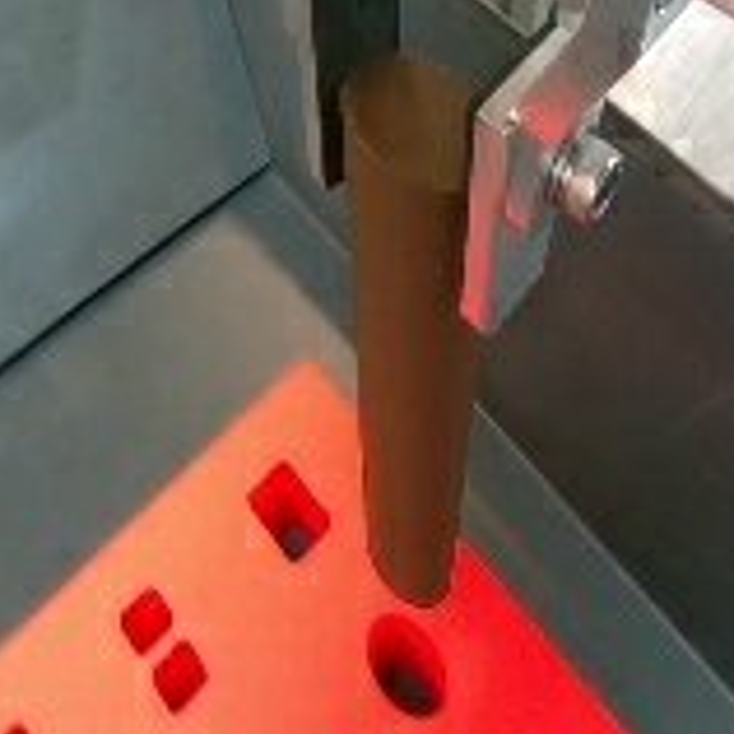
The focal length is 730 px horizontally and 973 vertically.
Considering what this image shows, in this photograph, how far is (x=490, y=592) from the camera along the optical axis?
312 millimetres

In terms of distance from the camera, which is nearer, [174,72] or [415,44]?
[415,44]

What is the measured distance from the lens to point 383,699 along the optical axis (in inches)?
11.50

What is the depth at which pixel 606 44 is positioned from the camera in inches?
4.16

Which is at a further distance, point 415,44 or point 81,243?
point 81,243

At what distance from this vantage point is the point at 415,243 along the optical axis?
140 millimetres

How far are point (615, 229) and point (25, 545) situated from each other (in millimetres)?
314

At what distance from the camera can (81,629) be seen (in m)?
0.307

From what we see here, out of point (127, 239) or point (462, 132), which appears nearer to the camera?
point (462, 132)

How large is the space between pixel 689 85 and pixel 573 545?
238 mm

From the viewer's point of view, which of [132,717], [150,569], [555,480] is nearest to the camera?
[132,717]

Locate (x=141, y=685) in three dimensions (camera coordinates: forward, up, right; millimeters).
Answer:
(296, -97, -92)

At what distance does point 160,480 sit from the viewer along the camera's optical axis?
0.392 m

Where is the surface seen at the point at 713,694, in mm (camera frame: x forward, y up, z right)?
(338, -116, 164)

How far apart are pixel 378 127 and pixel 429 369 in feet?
0.149

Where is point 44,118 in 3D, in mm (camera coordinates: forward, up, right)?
(434, 111, -193)

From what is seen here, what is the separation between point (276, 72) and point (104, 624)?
0.270 meters

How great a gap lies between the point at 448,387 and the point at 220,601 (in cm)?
17.8

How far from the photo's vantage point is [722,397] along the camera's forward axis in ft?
0.996

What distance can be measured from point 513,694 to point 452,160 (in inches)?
8.19

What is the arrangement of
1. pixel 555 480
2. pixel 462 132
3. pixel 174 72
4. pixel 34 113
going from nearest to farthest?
pixel 462 132
pixel 555 480
pixel 34 113
pixel 174 72

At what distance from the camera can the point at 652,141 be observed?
11.57 inches

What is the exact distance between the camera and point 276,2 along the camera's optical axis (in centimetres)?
42.8
